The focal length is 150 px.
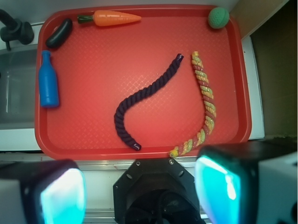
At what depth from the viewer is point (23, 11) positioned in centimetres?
28.5

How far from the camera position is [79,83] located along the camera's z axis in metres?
0.300

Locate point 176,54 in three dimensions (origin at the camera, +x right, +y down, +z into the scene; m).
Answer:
(0.071, -0.122, 0.307)

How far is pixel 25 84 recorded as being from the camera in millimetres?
301

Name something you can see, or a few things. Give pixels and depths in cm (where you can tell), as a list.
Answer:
- blue bottle [48, 86]: 27.4 cm
- multicolored rope [204, 101]
- dark navy rope [142, 93]
- green ball [218, 18]: 29.0 cm
- dark green cucumber [59, 33]: 29.2 cm
- red tray [93, 135]: 29.1 cm

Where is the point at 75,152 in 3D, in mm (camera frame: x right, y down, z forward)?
(-123, 71, 282)

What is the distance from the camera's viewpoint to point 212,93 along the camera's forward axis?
0.989ft

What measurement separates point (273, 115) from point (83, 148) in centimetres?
37.6

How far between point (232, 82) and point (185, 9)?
0.177m

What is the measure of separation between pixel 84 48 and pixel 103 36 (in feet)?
0.149

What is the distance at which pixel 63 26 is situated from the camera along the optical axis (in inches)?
11.56

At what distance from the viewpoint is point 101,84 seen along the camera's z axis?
0.985 ft

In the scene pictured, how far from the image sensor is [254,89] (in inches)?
11.99

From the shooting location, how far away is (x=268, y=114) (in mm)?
295

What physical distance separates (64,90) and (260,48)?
41.2 centimetres
